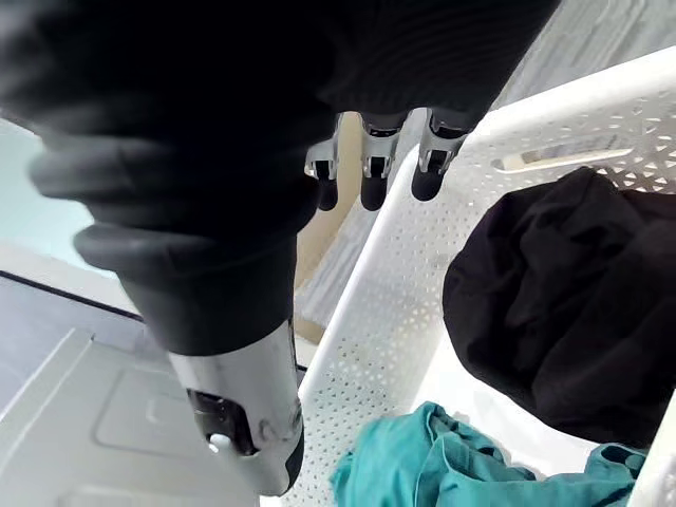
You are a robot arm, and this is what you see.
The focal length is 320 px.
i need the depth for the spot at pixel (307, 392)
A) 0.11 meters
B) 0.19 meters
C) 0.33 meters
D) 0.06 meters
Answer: C)
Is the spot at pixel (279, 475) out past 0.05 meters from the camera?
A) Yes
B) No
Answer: A)
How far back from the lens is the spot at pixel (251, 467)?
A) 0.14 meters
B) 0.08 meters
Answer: B)
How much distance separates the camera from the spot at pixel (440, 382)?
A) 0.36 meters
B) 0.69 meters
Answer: A)
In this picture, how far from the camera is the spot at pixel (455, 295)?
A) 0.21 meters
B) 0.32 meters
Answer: B)
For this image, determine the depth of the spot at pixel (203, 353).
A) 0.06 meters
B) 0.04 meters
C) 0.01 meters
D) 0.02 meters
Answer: A)
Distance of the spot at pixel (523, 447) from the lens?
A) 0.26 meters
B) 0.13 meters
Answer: A)
